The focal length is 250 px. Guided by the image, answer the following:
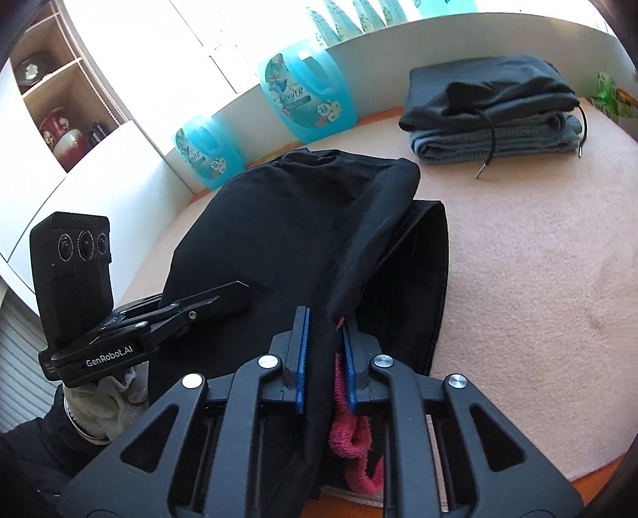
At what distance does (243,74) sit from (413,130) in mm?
1367

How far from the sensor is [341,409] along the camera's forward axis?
0.079 metres

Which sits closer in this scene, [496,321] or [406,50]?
[496,321]

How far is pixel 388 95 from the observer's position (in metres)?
0.452

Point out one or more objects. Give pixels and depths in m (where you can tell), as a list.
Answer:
- pants (271, 223): 0.164 m
- blanket (538, 259)
- pink inner waistband (351, 442)

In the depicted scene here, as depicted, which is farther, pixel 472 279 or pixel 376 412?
pixel 472 279

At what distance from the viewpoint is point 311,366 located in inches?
3.50

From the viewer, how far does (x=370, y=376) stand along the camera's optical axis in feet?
0.239

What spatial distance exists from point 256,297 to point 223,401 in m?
0.087

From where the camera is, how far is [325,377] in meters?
0.085

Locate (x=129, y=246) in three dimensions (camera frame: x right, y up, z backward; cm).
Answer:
(-59.1, 1.9, -59.5)

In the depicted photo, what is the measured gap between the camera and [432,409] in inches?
2.35

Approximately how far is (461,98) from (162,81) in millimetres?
1076

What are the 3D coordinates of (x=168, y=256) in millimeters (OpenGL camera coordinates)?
(-366, -11, -514)

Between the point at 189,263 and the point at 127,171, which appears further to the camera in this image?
the point at 127,171

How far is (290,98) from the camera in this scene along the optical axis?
1.442ft

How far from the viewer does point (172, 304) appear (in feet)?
0.432

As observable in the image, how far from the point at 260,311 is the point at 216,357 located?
0.044 metres
